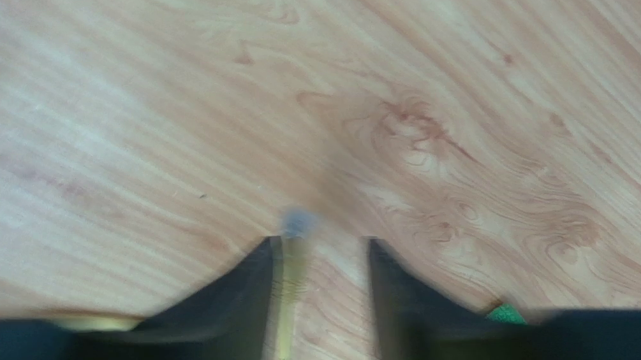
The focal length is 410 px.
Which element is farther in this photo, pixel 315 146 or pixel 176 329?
pixel 315 146

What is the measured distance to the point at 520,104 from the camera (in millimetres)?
209

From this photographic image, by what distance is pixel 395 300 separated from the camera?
0.09 meters

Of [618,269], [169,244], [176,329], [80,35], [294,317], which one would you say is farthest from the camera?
[618,269]

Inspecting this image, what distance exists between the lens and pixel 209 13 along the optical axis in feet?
0.57

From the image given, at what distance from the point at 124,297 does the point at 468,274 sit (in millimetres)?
180

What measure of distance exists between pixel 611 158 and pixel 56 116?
0.28 m

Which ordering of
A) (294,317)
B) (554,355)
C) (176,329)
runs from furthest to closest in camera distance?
1. (294,317)
2. (176,329)
3. (554,355)

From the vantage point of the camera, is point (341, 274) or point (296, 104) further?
point (341, 274)

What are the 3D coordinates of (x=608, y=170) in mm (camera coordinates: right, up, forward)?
(161, 5, 227)

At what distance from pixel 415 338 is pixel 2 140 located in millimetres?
187

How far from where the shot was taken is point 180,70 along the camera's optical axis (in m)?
0.18

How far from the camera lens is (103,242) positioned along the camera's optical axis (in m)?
0.19

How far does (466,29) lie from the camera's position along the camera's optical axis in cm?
19.5

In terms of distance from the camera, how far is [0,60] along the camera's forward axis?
0.543ft

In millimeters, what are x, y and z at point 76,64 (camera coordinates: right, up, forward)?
(-100, 48, 170)

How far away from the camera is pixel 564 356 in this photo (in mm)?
31

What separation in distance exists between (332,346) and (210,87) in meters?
0.15

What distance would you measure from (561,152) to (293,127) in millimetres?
145

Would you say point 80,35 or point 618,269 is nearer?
point 80,35

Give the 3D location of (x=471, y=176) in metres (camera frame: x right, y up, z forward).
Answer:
(0.078, 0.002, 0.213)

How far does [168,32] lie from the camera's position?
17.3 cm

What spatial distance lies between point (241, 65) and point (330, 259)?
10.3 centimetres
